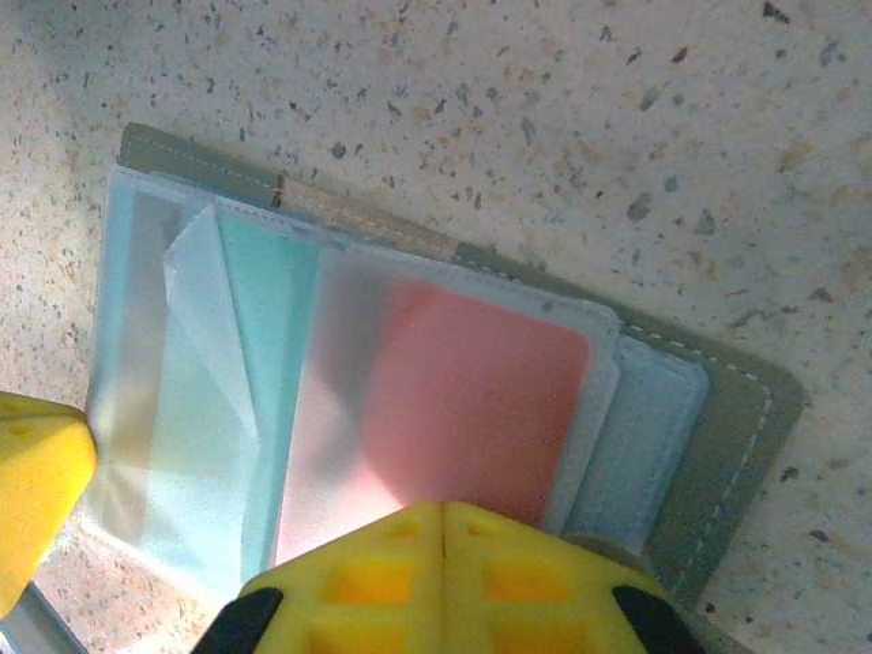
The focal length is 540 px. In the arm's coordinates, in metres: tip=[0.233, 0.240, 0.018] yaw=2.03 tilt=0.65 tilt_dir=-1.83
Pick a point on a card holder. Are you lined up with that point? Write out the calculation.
Card holder: pixel (743, 436)
Where the gripper would land if lowered straight down: (472, 511)
Error right in the picture: about 0.045 m
Error up in the picture: about 0.020 m
Picture right, in the arm's axes = (cos(yaw), sin(yaw)) = (cos(2.03), sin(2.03)) = (-0.443, 0.896)
Picture up, in the arm's axes = (-sin(yaw), cos(yaw)) = (-0.896, -0.443)
Move = error right * picture right + error up * picture up = 0.045 * (-0.443, 0.896) + 0.020 * (-0.896, -0.443) = (-0.038, 0.031) m
New position = tip + move = (0.233, 0.240) + (-0.038, 0.031) = (0.195, 0.271) m
Length of the move = sqrt((-0.038)^2 + 0.031^2) = 0.049 m
Lined up (within 0.02 m)? 0.049 >= 0.02, so no
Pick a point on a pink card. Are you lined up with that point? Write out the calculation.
Pink card: pixel (477, 388)
Where the gripper would land if lowered straight down: (472, 511)
Error right in the picture: about 0.005 m
Error up in the picture: about 0.026 m
Picture right, in the arm's axes = (cos(yaw), sin(yaw)) = (cos(2.03), sin(2.03)) = (-0.443, 0.896)
Picture up, in the arm's axes = (-sin(yaw), cos(yaw)) = (-0.896, -0.443)
Move = error right * picture right + error up * picture up = 0.005 * (-0.443, 0.896) + 0.026 * (-0.896, -0.443) = (-0.026, -0.007) m
New position = tip + move = (0.233, 0.240) + (-0.026, -0.007) = (0.207, 0.233) m
Length of the move = sqrt((-0.026)^2 + (-0.007)^2) = 0.027 m
Lined up (within 0.02 m)? 0.027 >= 0.02, so no
